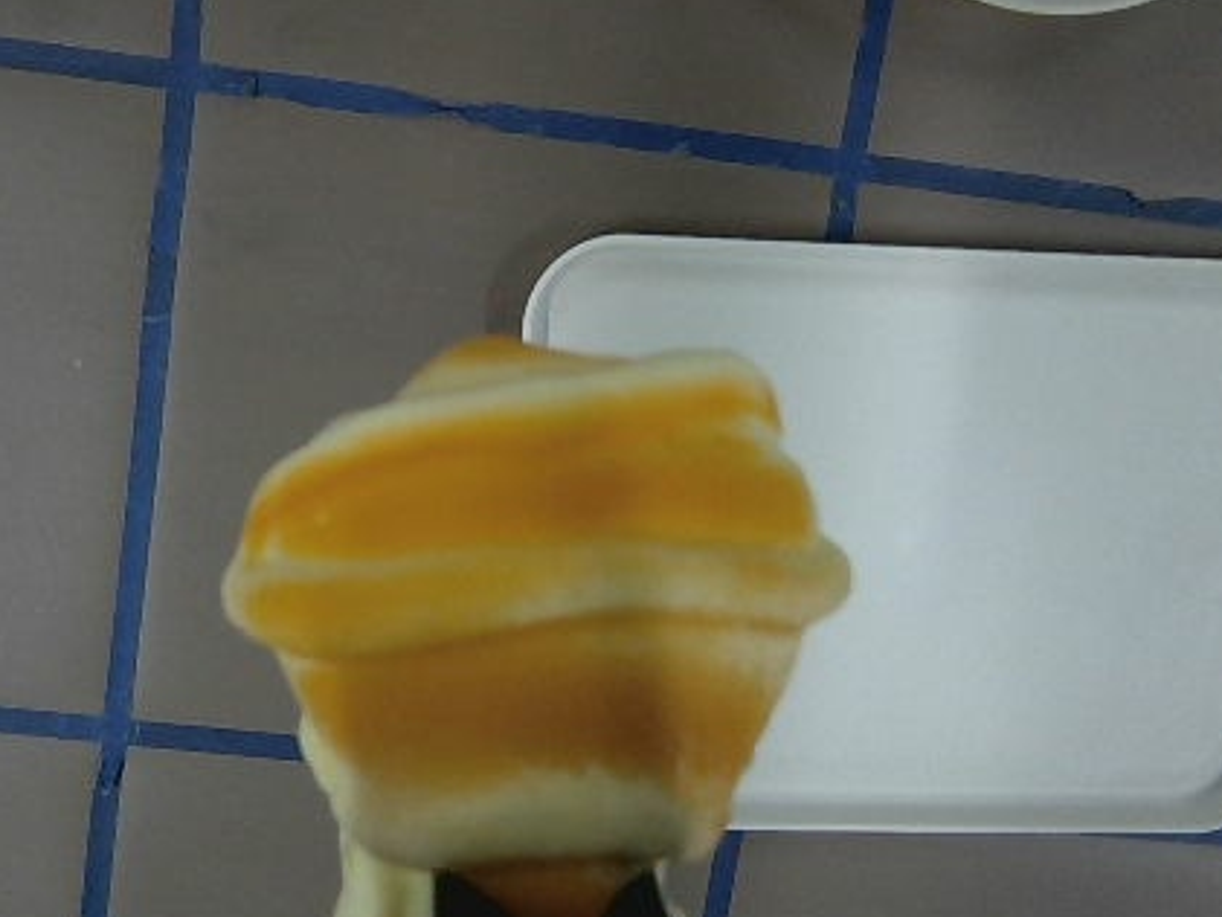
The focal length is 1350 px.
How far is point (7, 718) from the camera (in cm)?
49.9
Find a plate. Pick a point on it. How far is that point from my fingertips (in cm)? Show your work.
Where the fingertips would meet: at (534, 889), depth ≈ 16.0 cm
Plate: at (1063, 454), depth ≈ 50.7 cm
Ahead = object depth − fingertip depth = 50.7 − 16.0 = 34.7 cm
Right of the fingertips ≈ 22.4 cm
Down from the fingertips ≈ -3.9 cm
Straight-line distance = √(ahead² + right² + down²) = √(34.7² + 22.4² + (-3.9)²) = 41.5 cm
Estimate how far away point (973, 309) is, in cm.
49.4
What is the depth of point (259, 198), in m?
0.473
